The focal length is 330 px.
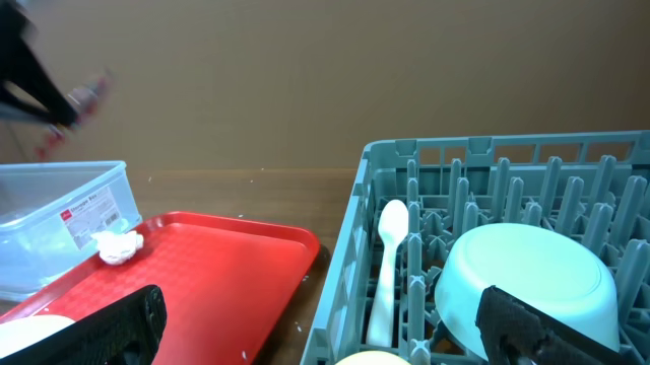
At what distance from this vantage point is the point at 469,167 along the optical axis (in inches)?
17.32

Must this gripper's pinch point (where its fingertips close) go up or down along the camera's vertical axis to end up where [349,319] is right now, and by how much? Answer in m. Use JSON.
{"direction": "down", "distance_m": 0.071}

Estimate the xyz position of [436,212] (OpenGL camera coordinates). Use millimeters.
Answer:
(138, -37, -397)

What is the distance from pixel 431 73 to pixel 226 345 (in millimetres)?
486

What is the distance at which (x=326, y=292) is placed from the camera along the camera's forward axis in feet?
0.71

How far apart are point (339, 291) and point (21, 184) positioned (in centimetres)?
64.8

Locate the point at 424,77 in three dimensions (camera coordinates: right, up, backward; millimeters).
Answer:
(169, 173, -546)

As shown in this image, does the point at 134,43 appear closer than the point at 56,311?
No

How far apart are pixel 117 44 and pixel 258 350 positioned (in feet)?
2.16

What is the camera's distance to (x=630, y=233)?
0.33 m

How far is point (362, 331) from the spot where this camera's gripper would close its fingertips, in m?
0.23

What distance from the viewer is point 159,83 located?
2.186 feet

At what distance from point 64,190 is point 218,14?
402 mm

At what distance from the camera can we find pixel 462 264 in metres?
0.23

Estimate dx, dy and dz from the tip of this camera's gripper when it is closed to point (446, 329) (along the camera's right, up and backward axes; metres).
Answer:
(0.099, -0.082, -0.164)

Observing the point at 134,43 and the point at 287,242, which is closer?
the point at 287,242

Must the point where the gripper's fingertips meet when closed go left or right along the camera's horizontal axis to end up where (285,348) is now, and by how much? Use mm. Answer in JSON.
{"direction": "left", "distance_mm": 32}

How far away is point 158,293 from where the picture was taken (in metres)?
0.09

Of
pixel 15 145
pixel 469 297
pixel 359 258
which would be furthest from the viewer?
pixel 15 145

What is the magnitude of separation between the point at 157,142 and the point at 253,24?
0.35 m

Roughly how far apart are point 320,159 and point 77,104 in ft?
1.36

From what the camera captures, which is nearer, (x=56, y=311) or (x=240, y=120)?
(x=56, y=311)

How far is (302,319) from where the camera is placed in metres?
0.32

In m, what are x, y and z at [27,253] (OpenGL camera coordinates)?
(-0.341, -0.084, -0.378)

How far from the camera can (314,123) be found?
0.62 metres

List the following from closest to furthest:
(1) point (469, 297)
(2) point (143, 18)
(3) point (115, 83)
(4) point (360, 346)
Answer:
1. (1) point (469, 297)
2. (4) point (360, 346)
3. (2) point (143, 18)
4. (3) point (115, 83)

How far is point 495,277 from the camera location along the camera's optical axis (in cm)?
21.6
